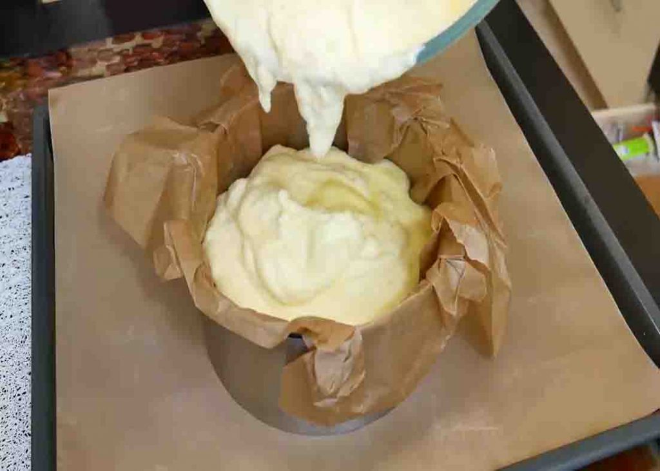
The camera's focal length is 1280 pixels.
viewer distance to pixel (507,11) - 1139 mm
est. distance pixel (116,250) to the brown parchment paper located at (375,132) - 222 mm
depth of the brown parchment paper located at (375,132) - 949 mm
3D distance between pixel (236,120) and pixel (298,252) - 116 mm
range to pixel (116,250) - 988 mm
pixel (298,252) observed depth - 875 mm
